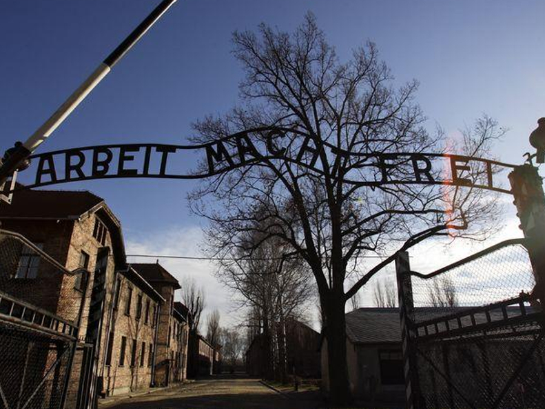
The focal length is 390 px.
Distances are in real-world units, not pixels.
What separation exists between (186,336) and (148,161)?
49637mm

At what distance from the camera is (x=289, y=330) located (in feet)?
150

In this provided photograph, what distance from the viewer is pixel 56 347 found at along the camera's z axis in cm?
559

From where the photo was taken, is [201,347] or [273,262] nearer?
[273,262]

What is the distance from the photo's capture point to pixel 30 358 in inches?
212

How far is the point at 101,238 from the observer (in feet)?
65.3

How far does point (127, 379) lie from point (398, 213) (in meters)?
18.8

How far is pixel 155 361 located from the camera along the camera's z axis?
31577mm

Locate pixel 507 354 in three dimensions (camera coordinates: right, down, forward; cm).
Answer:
(284, 182, 492)

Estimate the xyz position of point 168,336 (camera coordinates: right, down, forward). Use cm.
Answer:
(-941, 1195, 3509)

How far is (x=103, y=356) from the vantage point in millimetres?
18262

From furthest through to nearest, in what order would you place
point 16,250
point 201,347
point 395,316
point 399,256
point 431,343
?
point 201,347 → point 395,316 → point 16,250 → point 399,256 → point 431,343

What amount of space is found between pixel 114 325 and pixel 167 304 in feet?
51.4

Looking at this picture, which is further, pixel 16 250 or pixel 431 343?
pixel 16 250

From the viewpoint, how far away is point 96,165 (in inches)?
235

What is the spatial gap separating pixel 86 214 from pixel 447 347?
52.3 ft

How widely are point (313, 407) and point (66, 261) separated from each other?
12.1m

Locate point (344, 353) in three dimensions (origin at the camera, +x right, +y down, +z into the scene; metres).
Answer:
(2.72, 5.61, 14.98)

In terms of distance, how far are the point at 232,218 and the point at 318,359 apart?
40.4m

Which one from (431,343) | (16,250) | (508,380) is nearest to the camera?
(508,380)

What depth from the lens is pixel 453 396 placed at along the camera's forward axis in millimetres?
5808

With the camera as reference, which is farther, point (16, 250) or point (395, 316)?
point (395, 316)

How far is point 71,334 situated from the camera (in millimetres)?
5936
